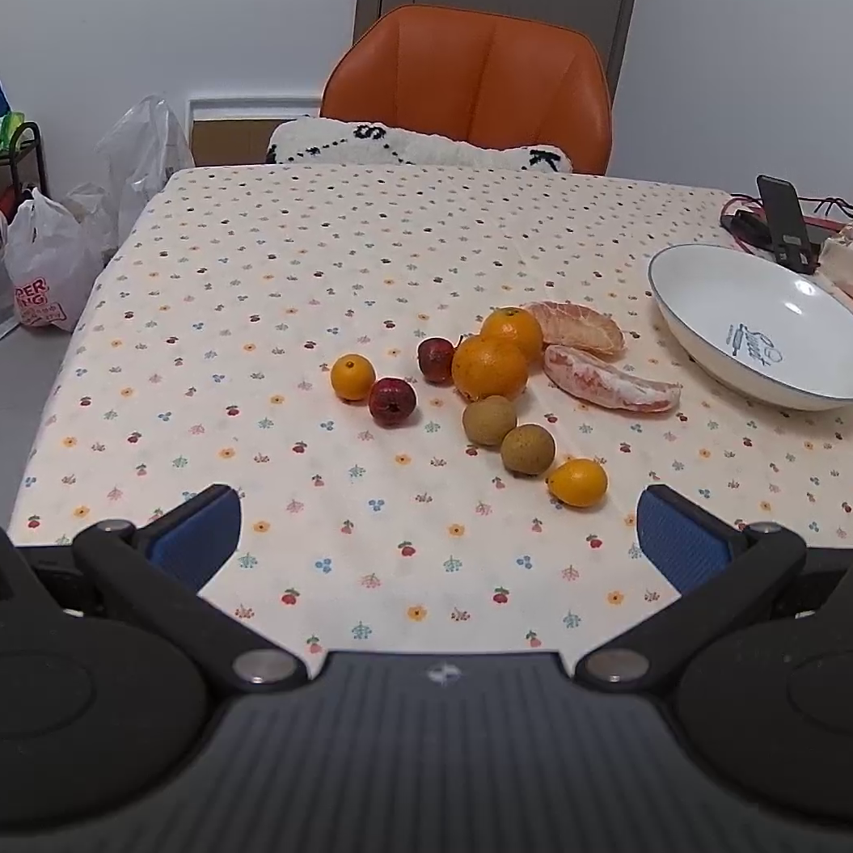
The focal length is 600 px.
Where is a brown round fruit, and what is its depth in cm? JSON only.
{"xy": [530, 447], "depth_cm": 29.3}
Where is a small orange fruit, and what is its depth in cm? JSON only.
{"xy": [517, 327], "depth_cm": 35.9}
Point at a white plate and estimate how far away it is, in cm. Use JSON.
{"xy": [751, 319], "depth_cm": 45.9}
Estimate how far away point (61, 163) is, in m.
1.59
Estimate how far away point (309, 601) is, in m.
0.23
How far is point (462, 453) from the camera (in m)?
0.31
